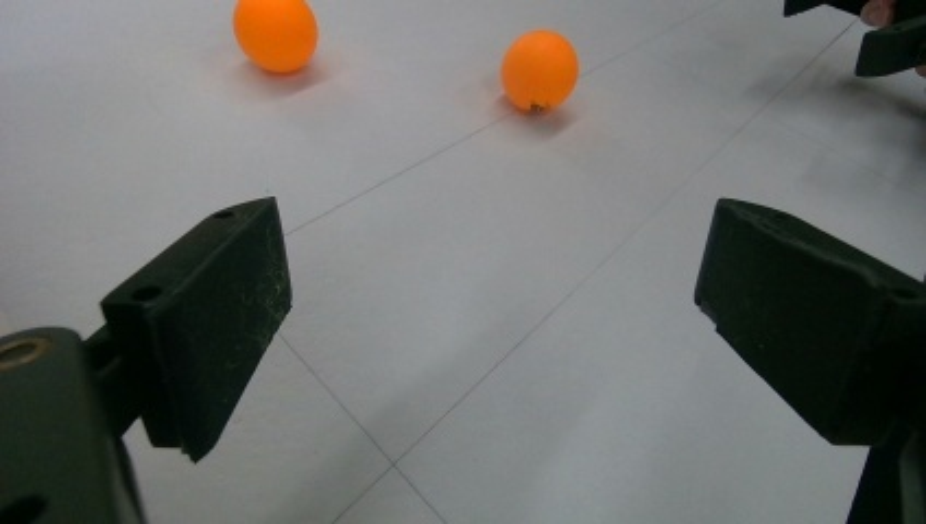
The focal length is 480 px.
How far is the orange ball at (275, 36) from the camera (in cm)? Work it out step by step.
Actual span ≈ 3.8 cm
Edge pixels: (236, 36), (317, 36)
Span in pixels = 317 − 236 = 81 px
Distance from the camera = focal length × actual span / span in pixels = 480 × 3.8 / 81 = 22.5 cm
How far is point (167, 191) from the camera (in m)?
0.19
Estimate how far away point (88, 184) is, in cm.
18.4
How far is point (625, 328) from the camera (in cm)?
17.8
